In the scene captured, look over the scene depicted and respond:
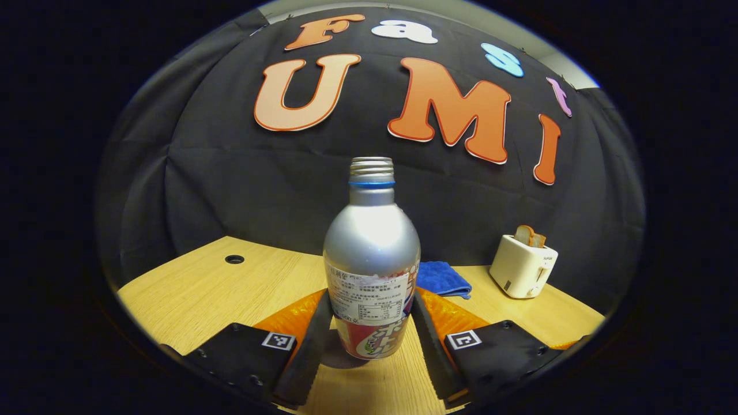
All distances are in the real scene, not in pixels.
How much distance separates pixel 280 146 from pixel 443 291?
0.47m

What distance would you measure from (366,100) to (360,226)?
34.5cm

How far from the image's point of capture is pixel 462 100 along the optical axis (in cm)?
30.7

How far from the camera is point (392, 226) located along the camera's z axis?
0.09m

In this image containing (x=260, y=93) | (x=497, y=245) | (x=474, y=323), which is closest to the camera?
(x=474, y=323)

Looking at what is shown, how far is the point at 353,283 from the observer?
8.7cm

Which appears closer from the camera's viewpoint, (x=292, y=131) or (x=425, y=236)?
(x=292, y=131)

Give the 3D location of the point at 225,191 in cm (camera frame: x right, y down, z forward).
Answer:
(-35.4, -5.6, 35.3)

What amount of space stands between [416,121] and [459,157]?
127 millimetres

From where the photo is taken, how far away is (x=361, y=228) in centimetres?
8.9

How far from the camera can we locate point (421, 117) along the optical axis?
321 millimetres

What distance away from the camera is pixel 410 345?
0.18 meters

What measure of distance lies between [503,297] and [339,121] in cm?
55.9

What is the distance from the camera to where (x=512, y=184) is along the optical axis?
38.8 cm

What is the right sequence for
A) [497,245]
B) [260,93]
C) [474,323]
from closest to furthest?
1. [474,323]
2. [260,93]
3. [497,245]

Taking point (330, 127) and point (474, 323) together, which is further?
point (330, 127)

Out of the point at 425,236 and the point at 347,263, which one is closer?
the point at 347,263

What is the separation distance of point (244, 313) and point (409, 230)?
268 mm

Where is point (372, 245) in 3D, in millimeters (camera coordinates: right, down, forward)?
(2, 18, 85)

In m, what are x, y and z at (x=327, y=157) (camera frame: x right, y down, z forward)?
(-0.083, -0.122, 0.347)

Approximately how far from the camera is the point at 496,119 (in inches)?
12.75

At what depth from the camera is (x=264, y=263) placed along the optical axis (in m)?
0.33

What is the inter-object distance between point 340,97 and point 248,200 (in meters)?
0.33
